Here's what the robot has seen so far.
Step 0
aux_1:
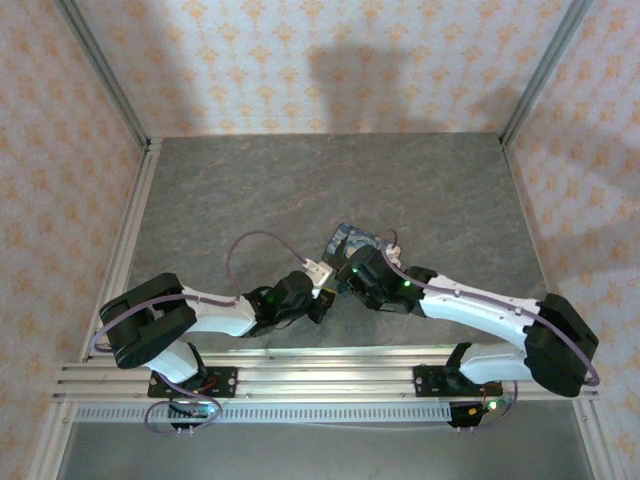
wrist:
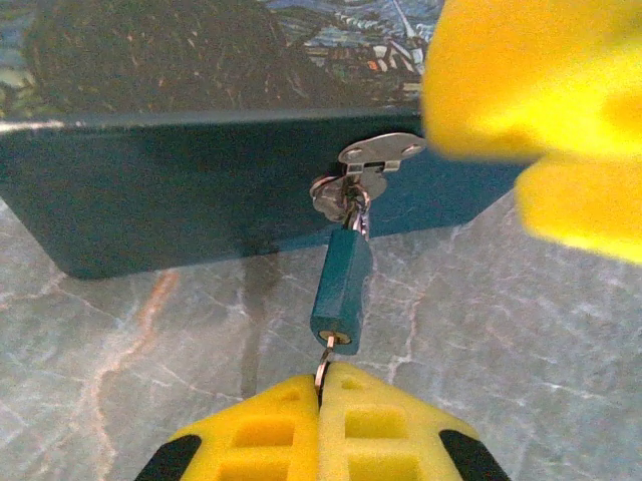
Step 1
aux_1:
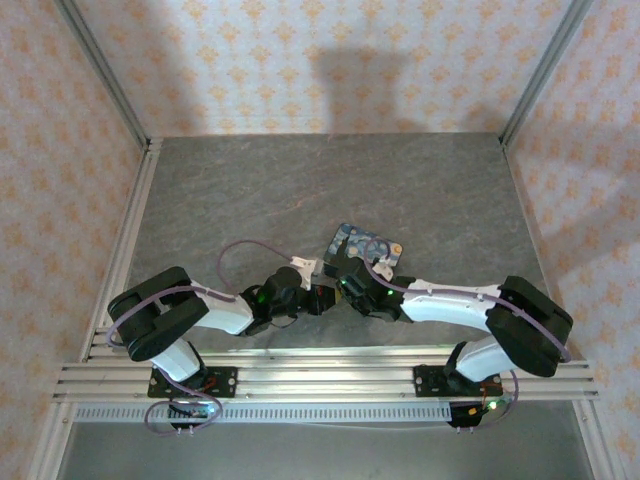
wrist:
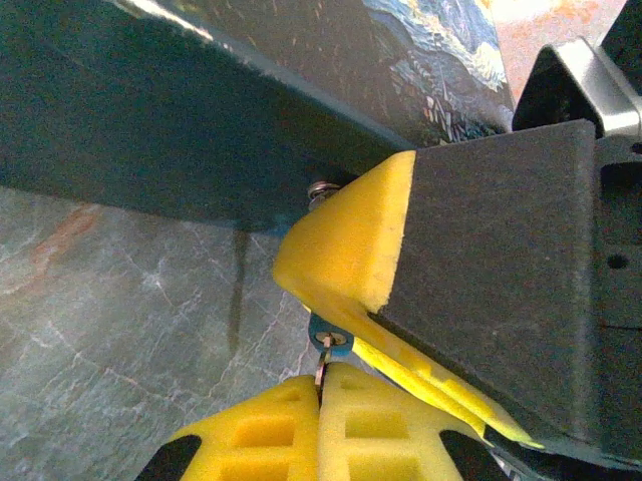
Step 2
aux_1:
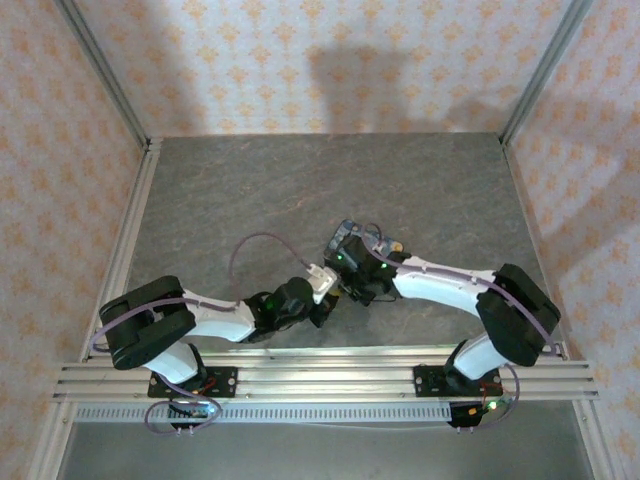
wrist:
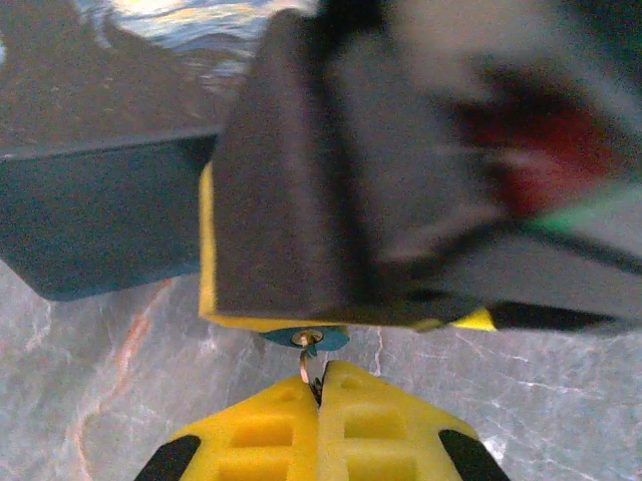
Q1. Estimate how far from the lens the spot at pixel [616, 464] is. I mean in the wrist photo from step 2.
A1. 14 centimetres

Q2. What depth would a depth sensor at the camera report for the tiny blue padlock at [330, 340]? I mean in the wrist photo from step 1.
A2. 9 centimetres

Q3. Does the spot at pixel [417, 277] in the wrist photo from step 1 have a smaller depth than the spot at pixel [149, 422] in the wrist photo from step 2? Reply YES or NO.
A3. YES

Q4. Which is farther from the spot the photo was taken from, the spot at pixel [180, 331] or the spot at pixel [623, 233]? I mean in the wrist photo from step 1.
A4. The spot at pixel [180, 331]

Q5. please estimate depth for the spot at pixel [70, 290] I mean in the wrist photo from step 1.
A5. 10 centimetres

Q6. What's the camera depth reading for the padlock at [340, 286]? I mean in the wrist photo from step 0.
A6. 9 centimetres

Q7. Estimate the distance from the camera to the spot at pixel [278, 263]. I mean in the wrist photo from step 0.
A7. 14 centimetres

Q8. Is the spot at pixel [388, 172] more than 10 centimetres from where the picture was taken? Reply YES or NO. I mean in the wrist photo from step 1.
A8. NO

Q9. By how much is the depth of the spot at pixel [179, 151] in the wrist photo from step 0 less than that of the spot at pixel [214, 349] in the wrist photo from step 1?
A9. 5 centimetres

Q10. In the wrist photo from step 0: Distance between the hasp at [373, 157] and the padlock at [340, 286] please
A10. 3 centimetres

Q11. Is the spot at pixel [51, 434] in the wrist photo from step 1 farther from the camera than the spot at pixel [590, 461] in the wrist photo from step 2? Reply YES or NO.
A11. NO

